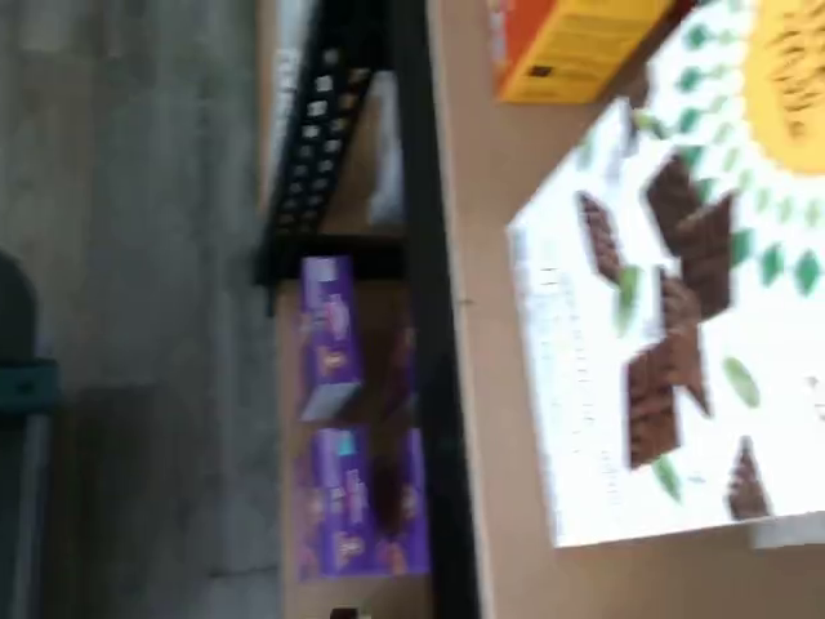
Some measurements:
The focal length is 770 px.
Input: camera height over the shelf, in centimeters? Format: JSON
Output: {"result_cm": 30.5}
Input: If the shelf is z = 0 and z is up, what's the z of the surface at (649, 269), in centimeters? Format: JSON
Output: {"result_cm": 10.3}
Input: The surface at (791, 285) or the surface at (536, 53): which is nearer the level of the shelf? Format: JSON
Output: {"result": "surface at (536, 53)"}
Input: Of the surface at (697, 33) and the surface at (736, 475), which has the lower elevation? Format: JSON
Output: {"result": "surface at (736, 475)"}
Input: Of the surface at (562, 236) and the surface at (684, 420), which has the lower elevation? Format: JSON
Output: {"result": "surface at (562, 236)"}
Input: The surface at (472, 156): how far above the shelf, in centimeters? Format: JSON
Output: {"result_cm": 0.0}
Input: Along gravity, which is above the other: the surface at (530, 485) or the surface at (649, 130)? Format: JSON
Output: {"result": "surface at (649, 130)"}
